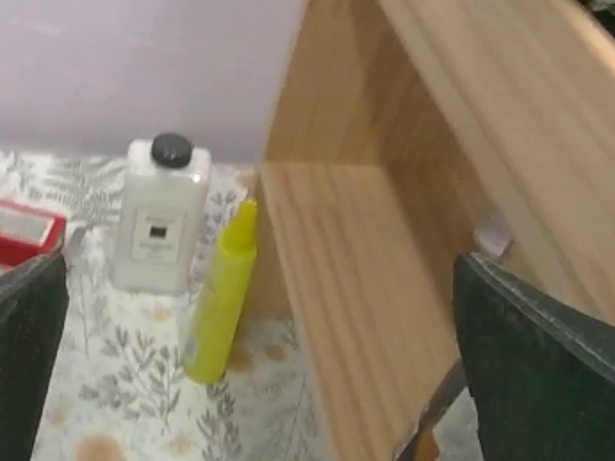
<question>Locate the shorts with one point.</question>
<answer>I can't tell, because I don't see any shorts.</answer>
